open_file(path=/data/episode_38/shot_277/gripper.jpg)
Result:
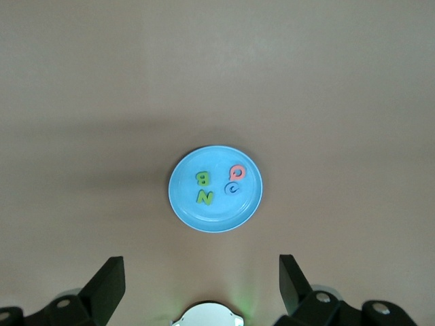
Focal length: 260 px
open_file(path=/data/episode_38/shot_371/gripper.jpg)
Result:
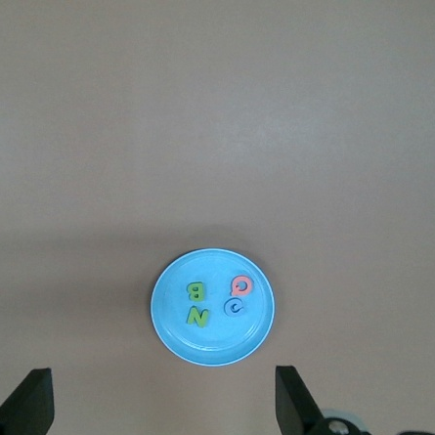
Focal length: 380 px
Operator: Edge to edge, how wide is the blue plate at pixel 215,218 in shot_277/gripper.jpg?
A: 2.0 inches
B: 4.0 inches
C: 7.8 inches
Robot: C
